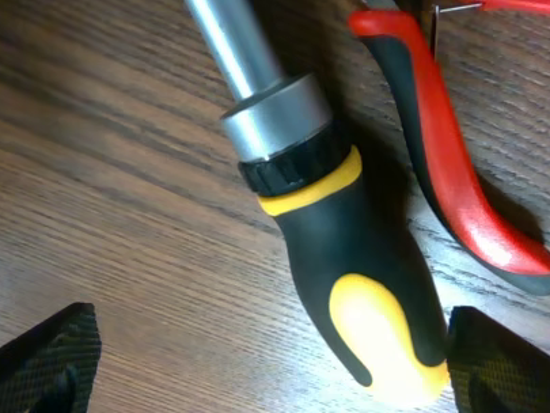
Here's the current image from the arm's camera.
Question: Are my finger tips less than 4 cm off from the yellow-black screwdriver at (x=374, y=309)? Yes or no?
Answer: Yes

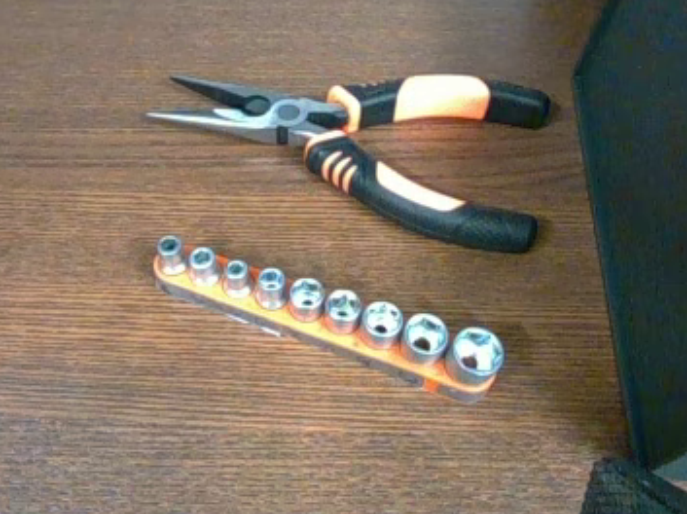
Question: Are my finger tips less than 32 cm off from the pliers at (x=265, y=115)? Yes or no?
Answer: Yes

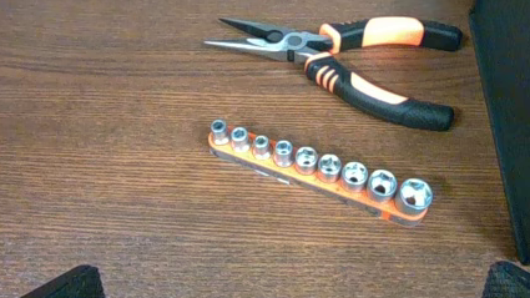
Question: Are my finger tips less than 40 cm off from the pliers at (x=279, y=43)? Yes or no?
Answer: Yes

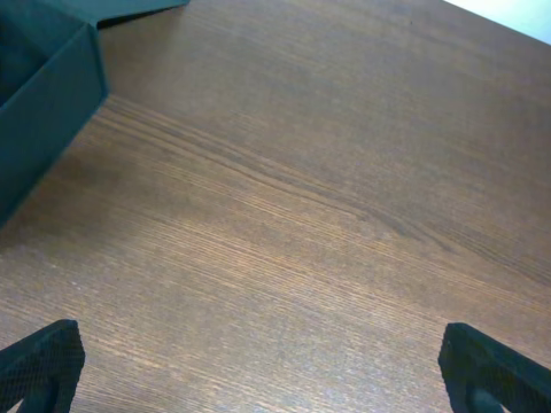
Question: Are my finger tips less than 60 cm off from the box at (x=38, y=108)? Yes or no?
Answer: Yes

